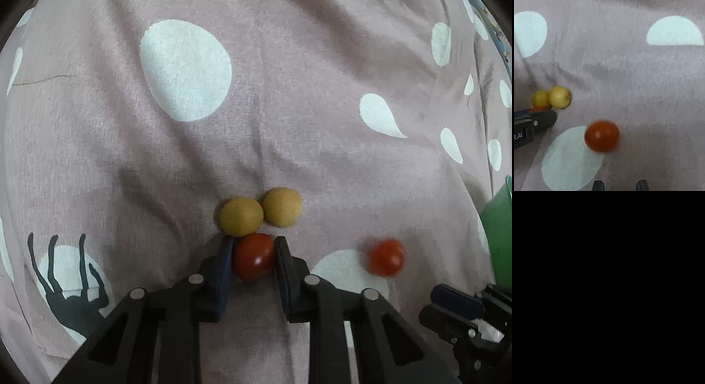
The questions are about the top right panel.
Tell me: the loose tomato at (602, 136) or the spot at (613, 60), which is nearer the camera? loose tomato at (602, 136)
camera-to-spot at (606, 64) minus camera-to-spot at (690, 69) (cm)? 4.1
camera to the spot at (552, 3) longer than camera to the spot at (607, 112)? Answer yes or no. yes
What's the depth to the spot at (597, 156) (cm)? 15.9
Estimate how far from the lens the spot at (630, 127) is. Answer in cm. 16.7
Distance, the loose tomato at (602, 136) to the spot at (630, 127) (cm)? 3.0
